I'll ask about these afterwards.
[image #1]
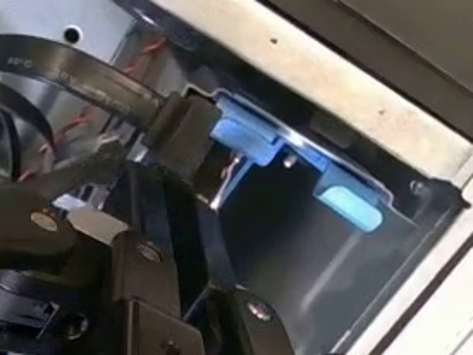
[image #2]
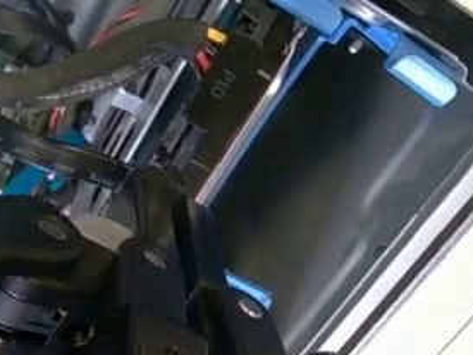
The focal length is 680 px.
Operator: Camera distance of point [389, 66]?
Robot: around 164 mm
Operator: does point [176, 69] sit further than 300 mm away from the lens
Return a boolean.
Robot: false
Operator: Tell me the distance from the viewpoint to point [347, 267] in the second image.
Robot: around 197 mm
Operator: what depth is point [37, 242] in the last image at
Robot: around 104 mm
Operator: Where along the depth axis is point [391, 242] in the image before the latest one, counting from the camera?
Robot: around 183 mm
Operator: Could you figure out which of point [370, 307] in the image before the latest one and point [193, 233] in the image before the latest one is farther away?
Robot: point [370, 307] in the image before the latest one
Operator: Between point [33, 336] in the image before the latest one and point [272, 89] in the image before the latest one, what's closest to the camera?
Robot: point [33, 336] in the image before the latest one
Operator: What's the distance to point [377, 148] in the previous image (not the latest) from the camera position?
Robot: around 168 mm
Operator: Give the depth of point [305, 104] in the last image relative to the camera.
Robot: around 291 mm
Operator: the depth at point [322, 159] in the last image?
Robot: around 252 mm
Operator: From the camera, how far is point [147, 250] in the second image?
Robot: around 120 mm
